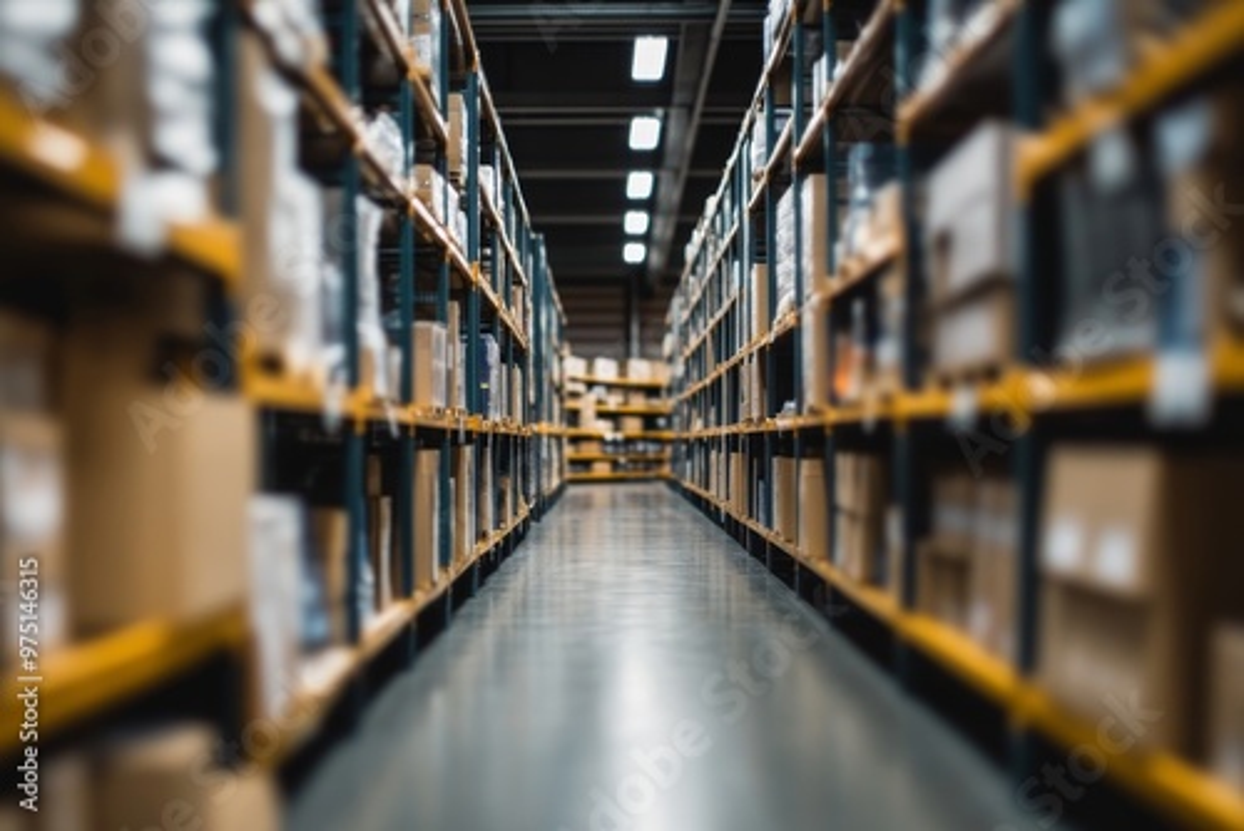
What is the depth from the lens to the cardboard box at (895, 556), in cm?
300.2
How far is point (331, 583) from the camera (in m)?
2.633
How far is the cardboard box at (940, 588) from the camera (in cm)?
279.7
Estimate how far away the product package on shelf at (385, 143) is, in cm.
347.1
